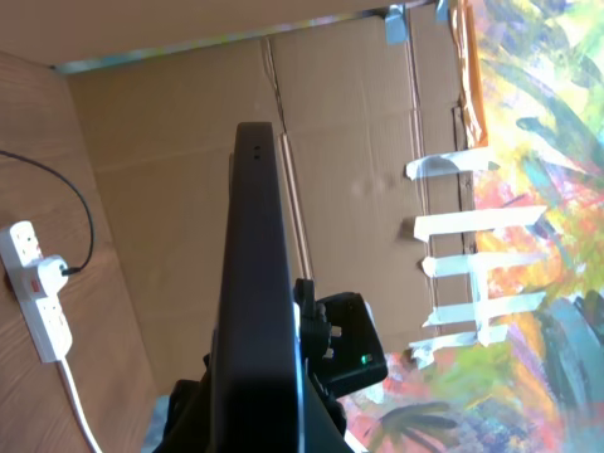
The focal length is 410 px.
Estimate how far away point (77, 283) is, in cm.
73.7
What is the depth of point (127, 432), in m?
0.81
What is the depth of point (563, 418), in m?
1.14
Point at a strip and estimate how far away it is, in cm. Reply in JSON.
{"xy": [486, 219], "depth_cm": 98.2}
